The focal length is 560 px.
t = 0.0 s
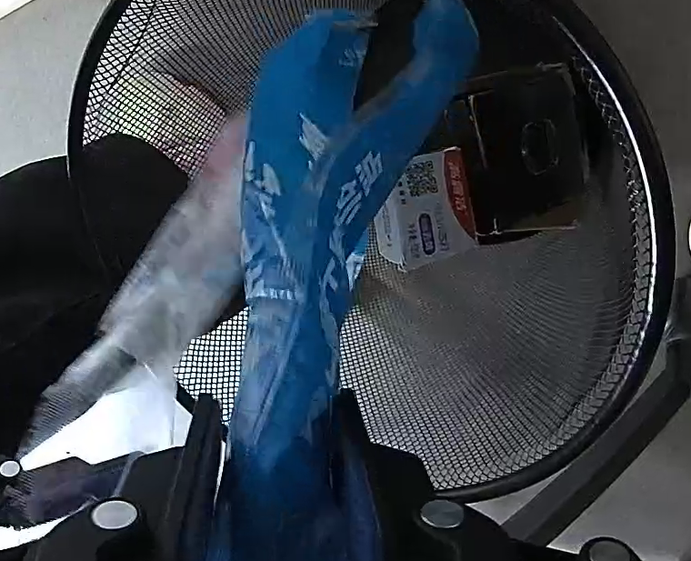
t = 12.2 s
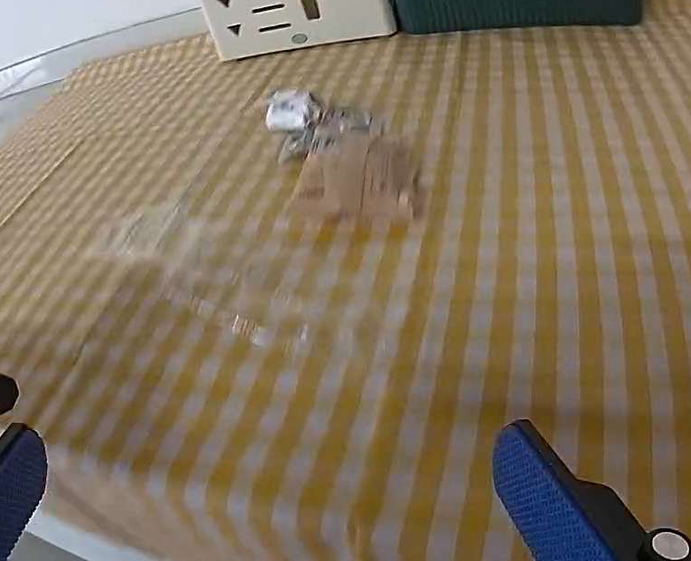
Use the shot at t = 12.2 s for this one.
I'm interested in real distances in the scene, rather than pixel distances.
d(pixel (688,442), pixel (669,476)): 2 centimeters
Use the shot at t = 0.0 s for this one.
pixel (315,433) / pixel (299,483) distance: 1 centimeter
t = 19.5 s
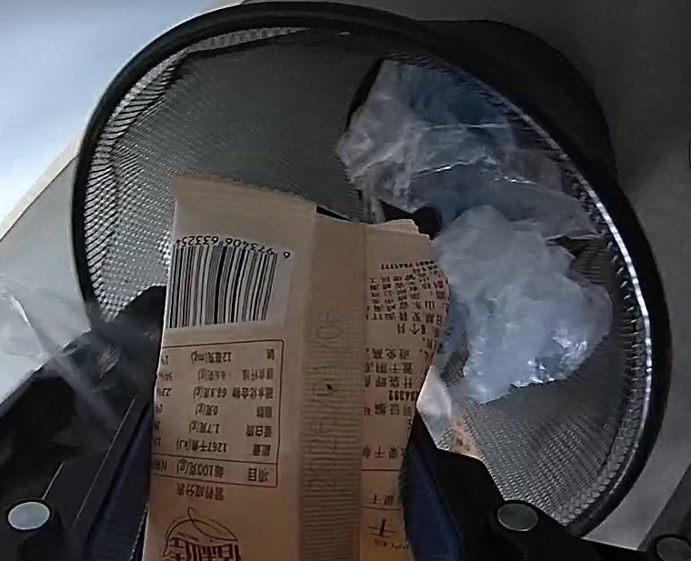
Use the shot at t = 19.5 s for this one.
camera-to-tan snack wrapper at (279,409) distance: 11 centimeters
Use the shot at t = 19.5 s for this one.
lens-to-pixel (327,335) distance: 11 centimeters
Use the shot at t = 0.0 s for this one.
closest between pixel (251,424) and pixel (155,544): Pixel (155,544)
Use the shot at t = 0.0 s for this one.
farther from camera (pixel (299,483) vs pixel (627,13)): Pixel (627,13)
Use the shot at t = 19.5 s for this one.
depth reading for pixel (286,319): 11 centimeters
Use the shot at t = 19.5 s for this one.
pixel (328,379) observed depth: 11 centimeters
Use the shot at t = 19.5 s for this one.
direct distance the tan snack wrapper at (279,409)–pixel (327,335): 2 centimeters
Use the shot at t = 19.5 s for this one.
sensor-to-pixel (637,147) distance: 42 centimeters
